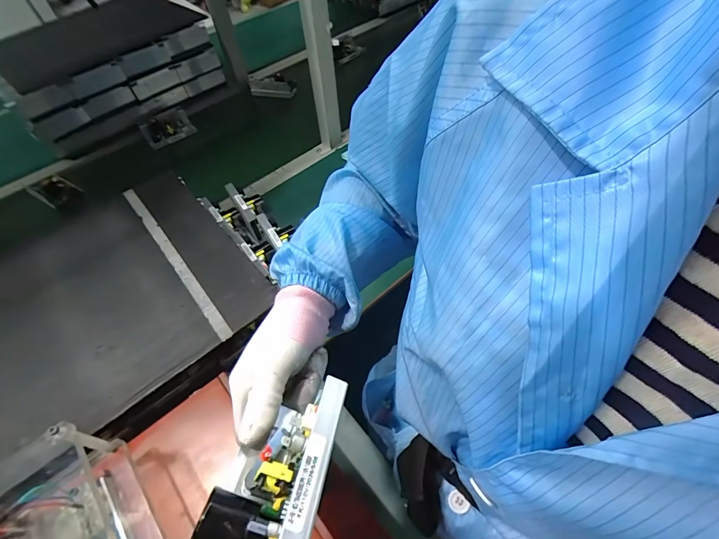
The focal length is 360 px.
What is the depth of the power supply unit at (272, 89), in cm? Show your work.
Edge pixels: (248, 85), (296, 90)
Physical size ≈ 15.2 cm
Size in the image = √((296 − 248)² + (90 − 85)²) = 48 px
Distance from the camera = focal length × physical size ÷ size in the image = 360 × 15.2 ÷ 48 = 114.0 cm
